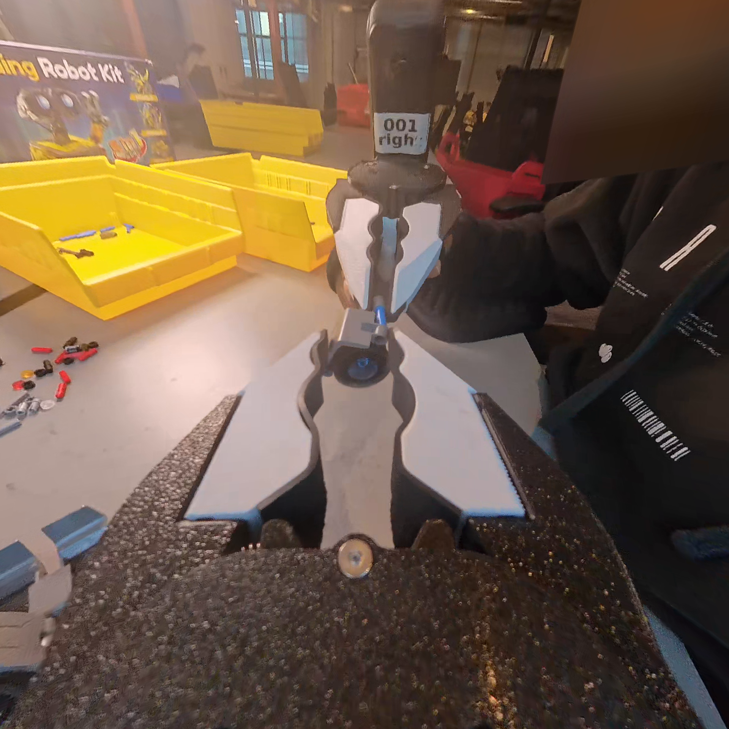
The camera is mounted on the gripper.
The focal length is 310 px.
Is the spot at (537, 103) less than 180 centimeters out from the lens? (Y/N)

Y

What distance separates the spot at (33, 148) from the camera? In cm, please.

43.2

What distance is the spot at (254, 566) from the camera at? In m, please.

0.051

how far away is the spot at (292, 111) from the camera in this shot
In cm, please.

81.0

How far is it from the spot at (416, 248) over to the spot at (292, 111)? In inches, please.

35.5

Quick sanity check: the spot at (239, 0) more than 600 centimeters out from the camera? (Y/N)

N

